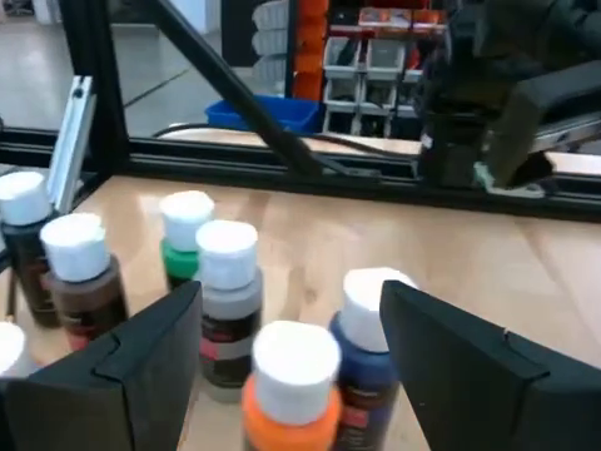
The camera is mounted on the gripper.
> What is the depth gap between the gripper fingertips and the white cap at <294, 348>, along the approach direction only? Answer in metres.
0.010 metres
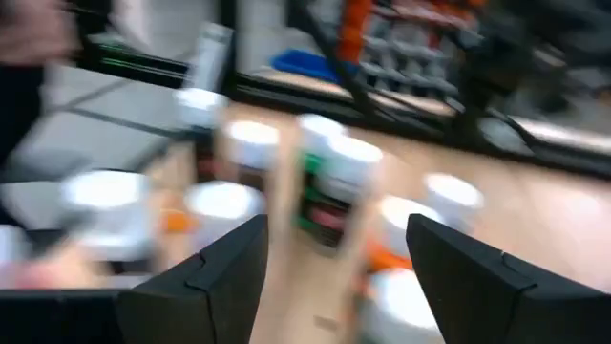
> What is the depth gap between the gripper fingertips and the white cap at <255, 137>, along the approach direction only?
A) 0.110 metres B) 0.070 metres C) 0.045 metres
A)
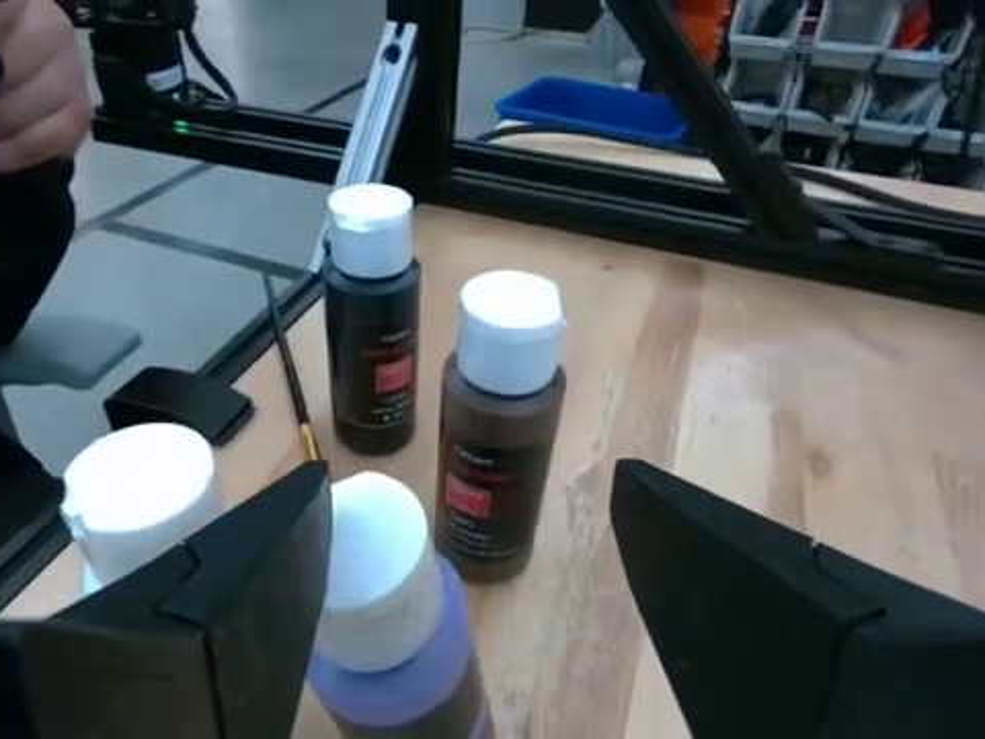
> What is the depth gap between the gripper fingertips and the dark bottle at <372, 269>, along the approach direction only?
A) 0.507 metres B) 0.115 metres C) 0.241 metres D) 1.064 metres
B)
